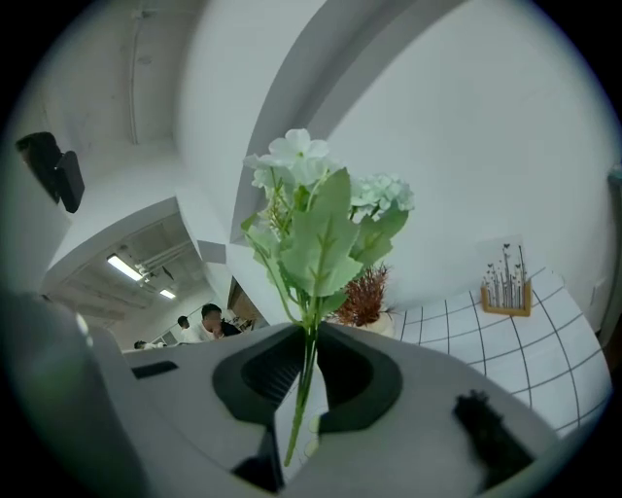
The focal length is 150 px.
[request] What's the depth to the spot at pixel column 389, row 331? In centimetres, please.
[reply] about 32.4 cm
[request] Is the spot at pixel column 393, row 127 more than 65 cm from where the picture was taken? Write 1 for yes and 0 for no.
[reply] 0
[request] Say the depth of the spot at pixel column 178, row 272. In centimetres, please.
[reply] about 327.9 cm
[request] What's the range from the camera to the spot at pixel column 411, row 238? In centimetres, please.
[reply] about 38.9 cm
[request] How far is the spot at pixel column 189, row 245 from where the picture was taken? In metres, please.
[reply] about 2.472 m
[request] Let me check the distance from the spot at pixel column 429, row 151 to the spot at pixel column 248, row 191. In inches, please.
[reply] about 26.7 in
